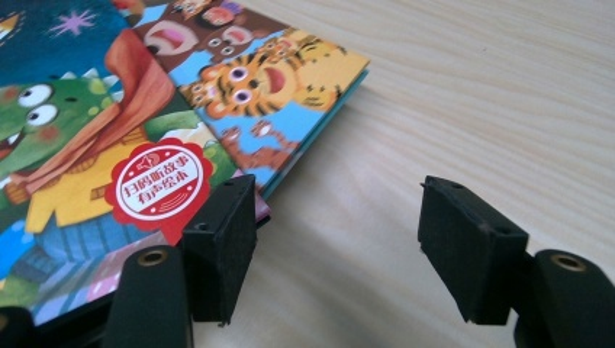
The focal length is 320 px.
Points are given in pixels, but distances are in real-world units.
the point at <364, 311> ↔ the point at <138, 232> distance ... 8.9 cm
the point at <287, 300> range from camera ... 13.0 cm
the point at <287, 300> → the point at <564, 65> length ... 21.3 cm
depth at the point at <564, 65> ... 19.2 cm
